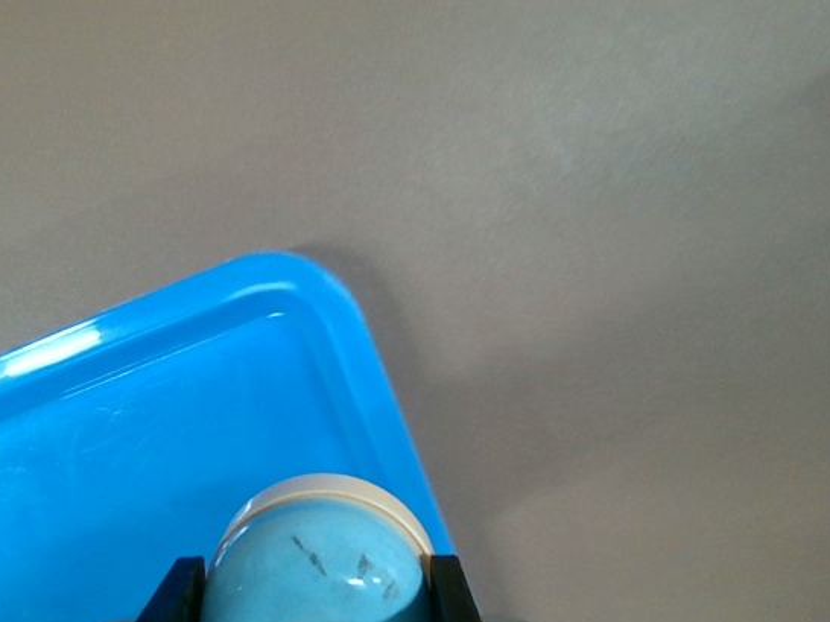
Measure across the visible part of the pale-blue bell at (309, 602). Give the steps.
Physical span ≈ 5.3 cm
Endpoints: (202, 602), (429, 602)
Span in pixels = 429 − 202 = 227 px
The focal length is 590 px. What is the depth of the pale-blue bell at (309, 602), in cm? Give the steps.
Depth = focal length × physical span ÷ span in pixels = 590 × 5.3 ÷ 227 = 13.8 cm
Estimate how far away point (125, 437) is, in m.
0.256
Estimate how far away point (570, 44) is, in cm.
24.0
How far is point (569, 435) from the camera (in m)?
0.263
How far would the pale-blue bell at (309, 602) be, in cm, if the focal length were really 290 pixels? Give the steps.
Depth = focal length × physical span ÷ span in pixels = 290 × 5.3 ÷ 227 = 6.8 cm
